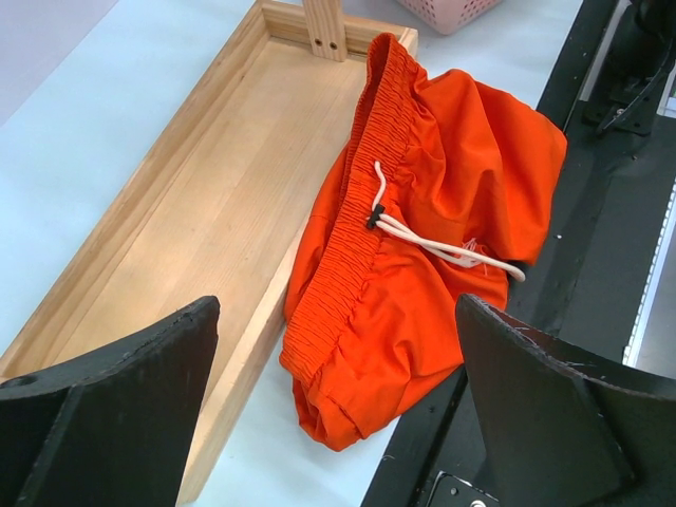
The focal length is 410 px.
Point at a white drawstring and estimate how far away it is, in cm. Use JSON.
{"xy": [468, 259], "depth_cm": 38.0}
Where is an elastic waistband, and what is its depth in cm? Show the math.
Position in the image: (383, 116)
Edge pixels: (304, 384), (403, 47)
Size in the image = sqrt((403 - 304)**2 + (384 - 47)**2) = 351 px
Physical size ~ 33.4 cm
Distance from the camera = focal length * physical size / size in the image = 410 * 33.4 / 351 = 39.0 cm
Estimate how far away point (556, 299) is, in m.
0.405
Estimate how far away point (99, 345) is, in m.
0.449
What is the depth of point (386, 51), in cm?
40.5
